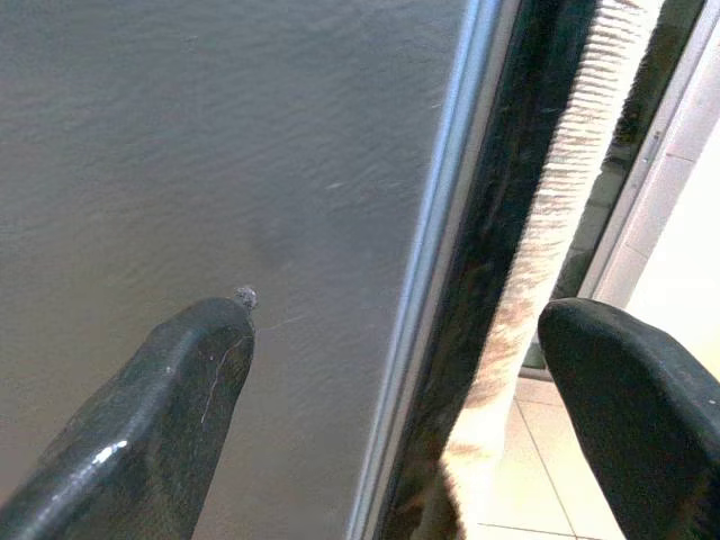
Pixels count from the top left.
Quick one: the spot at <590, 330> nearer the lens than the thin silver vertical strip located at <432, 280>? Answer: Yep.
How much distance separates the camera from the spot at <550, 273>? (Unit: mm) Just the number. Answer: 131
Does the spot at <186, 89> sit beyond the 60 mm mark from the camera? Answer: Yep.
Range to the spot at <414, 206>? (Unit: mm) Just the number. Answer: 126
What depth would a depth sensor at the camera report for the spot at <651, 185>? (Unit: mm) Just the number. Answer: 1082
What is the direct line distance between the thin silver vertical strip located at <432, 280> and the spot at <651, 185>? (Unit: mm) Just the number. Answer: 1164
Less than 60 mm between the lens and the spot at <603, 356>? Answer: Nope.
